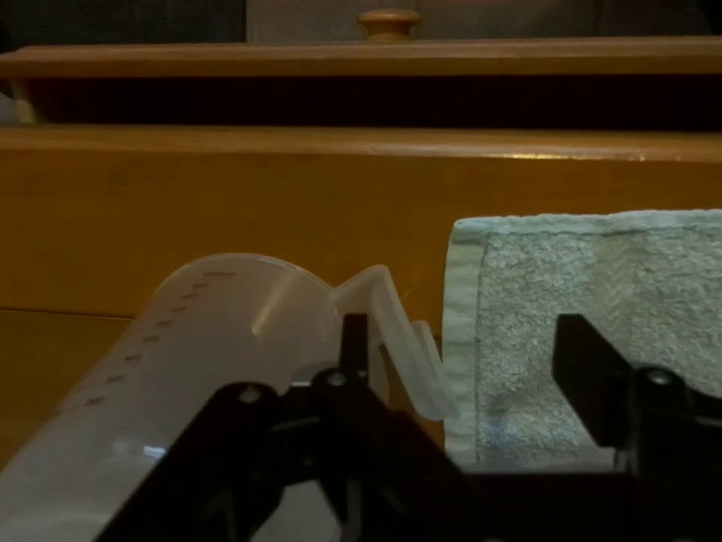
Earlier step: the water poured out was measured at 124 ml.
What's the depth of the spot at column 28, row 416 in this frame? Reply in plain English.
Around 30.0 cm.
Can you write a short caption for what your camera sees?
A translucent plastic measuring jug lies beside a pale towel on a wooden surface, with black gripper fingers in front.
How much is the distance from the jug located at column 202, row 353 to the spot at column 486, row 74? Reply in plain English.
Around 26.0 cm, point to point.
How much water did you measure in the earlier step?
I measured 124 ml of water in the earlier step.
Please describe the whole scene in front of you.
My black gripper fingers reach over a brown wooden surface in dim light. A translucent measuring jug with a handle and markings is on the left, and a pale terry towel is on the right. Further back there is a dark gap below a wooden edge, with a round wooden knob beyond it.
Is the spot at column 451, row 208 nearer the camera than the spot at column 486, row 74, or is it the reverse? Reply in plain English.
It looks like the spot at column 451, row 208 is nearer.
Which one is less deep in the scene, the jug located at column 202, row 353 or the spot at column 183, row 187? Reply in plain English.
The jug located at column 202, row 353 is closest.
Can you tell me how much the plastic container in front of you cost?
I can't tell what it cost, because nothing in the photo shows a price.
